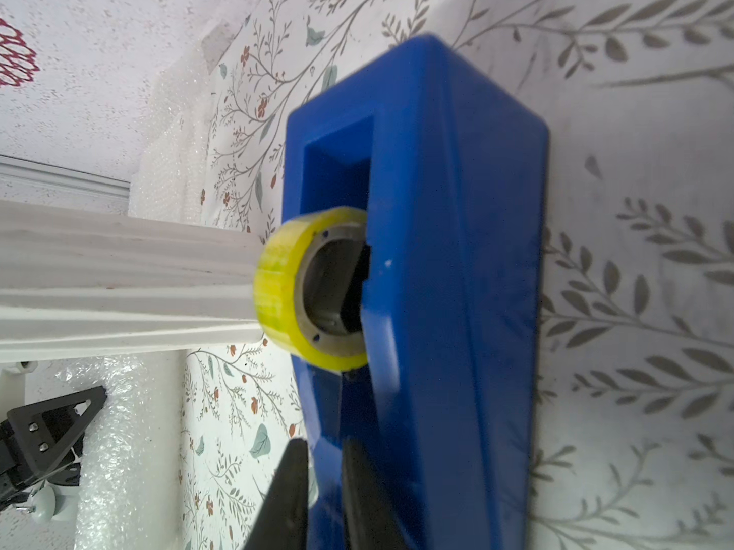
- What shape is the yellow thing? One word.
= Round
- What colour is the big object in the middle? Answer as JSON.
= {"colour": "blue"}
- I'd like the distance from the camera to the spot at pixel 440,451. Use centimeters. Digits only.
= 8.5
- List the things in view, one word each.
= dispenser, tape, tablecloth, gripper
